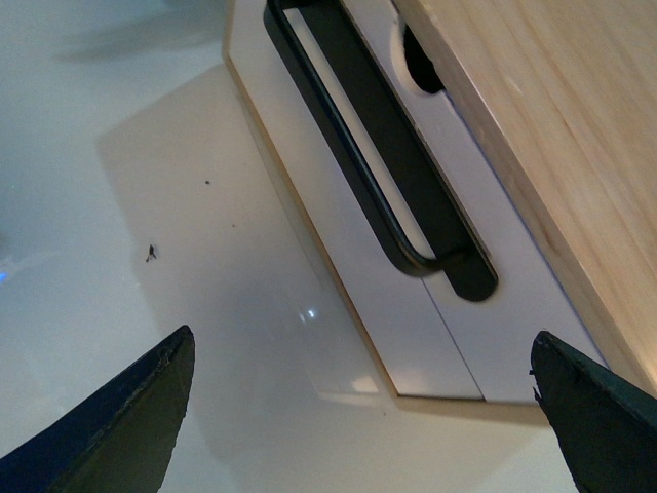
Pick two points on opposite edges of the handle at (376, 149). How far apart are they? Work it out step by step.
Physical size ≈ 3.8 cm
Edges: (341, 169), (413, 129)
Size in the image = √((413 − 341)² + (169 − 129)²) = 82 px
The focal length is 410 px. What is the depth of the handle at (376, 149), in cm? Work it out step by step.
Depth = focal length × physical size ÷ size in the image = 410 × 3.8 ÷ 82 = 19.0 cm
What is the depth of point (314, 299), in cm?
33.9
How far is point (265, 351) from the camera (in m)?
0.315
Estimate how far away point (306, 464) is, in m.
0.301
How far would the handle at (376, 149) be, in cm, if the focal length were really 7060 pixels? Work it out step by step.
Depth = focal length × physical size ÷ size in the image = 7060 × 3.8 ÷ 82 = 327.2 cm
